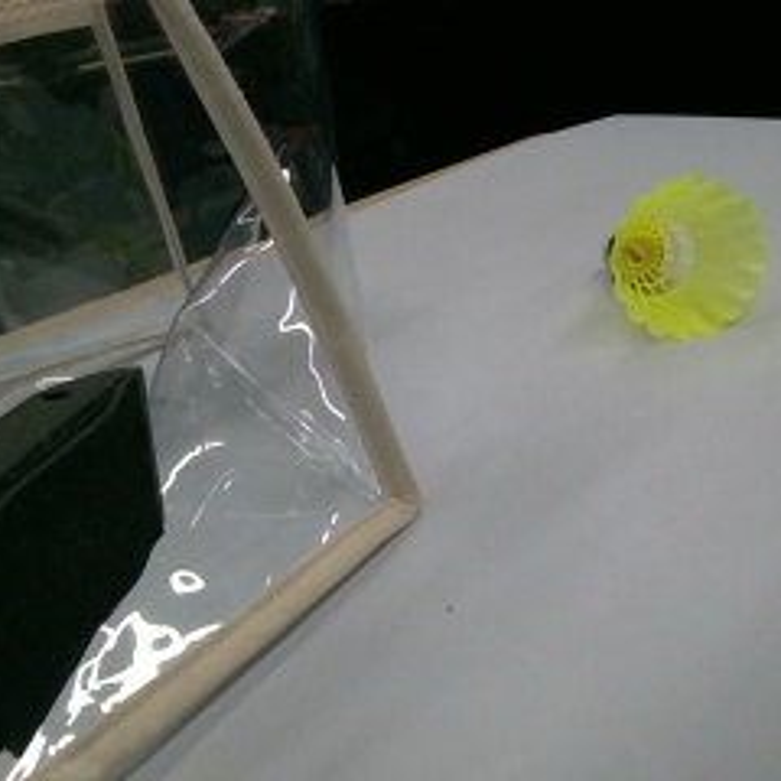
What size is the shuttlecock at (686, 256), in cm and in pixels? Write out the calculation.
Real size ≈ 6.2 cm
Edges: (614, 281), (762, 232)
Size in pixels = √((762 - 614)² + (281 - 232)²) = 156 px
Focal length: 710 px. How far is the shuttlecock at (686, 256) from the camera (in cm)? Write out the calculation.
Depth = focal length × real size / size in pixels = 710 × 6.2 / 156 = 28.2 cm
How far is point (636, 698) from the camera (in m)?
0.15
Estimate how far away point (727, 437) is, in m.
0.23
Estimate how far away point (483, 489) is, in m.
0.22
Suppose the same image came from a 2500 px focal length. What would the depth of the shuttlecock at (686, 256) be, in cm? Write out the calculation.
Depth = focal length × real size / size in pixels = 2500 × 6.2 / 156 = 99.4 cm
